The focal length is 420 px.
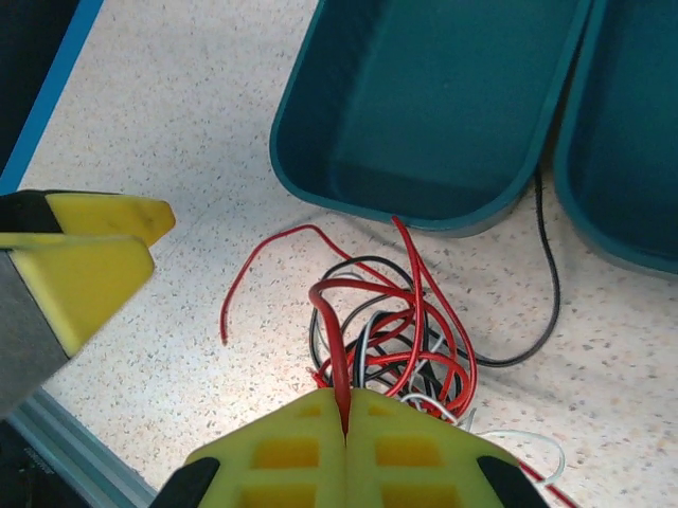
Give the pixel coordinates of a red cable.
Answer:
(337, 355)

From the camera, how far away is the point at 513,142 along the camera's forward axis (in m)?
0.266

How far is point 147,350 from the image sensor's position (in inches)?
14.21

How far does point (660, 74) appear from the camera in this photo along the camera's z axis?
240 mm

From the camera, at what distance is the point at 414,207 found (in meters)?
0.285

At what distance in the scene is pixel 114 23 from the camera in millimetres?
497

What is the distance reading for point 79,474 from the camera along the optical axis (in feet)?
1.183

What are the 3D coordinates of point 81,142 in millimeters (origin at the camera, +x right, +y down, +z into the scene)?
(-299, -134, 472)

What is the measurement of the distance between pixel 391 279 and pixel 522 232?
89mm

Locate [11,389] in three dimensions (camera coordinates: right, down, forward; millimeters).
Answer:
(-94, 37, 117)

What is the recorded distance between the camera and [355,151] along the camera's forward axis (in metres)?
0.313

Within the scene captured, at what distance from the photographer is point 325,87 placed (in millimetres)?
298

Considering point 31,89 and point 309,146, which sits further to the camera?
point 31,89

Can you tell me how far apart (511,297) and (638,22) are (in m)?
0.185

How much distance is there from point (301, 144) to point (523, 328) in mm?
188

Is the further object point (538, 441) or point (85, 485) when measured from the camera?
point (85, 485)

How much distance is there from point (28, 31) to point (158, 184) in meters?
0.338

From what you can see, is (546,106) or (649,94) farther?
(649,94)
